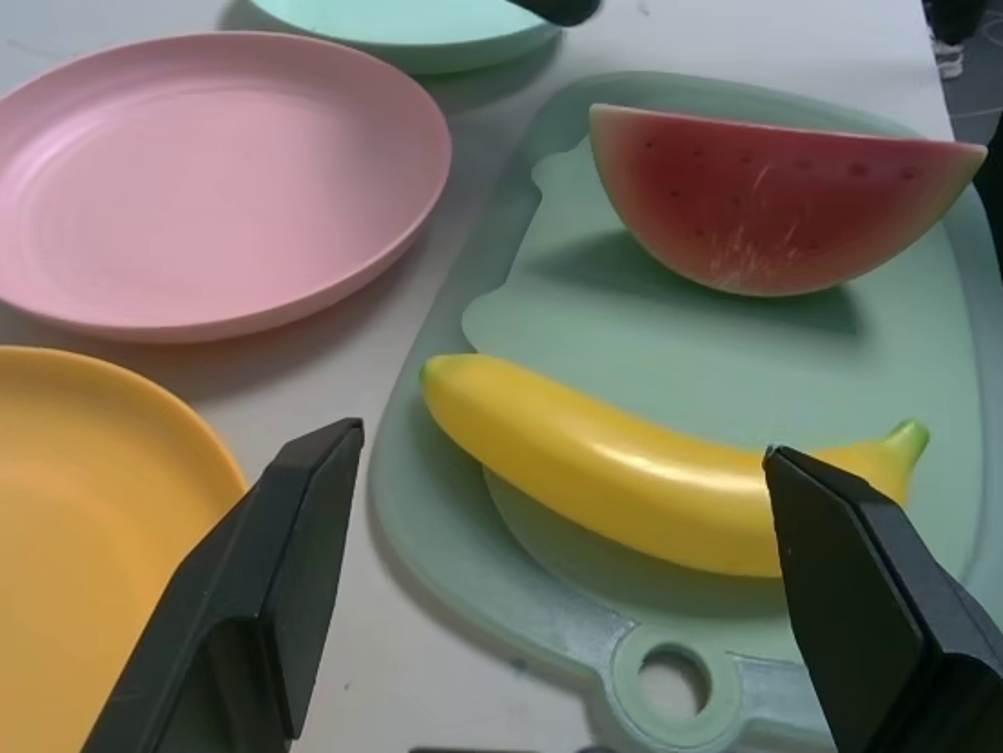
To reach the watermelon, the yellow-orange plate seen at (75, 479) would have to move horizontally in the image, toward the right.
To place the banana at the yellow-orange plate seen at (75, 479), the robot would have to move it horizontally to the left in the image.
For the banana to get to the mint green plate seen at (421, 26), it must be dragged across the image to the left.
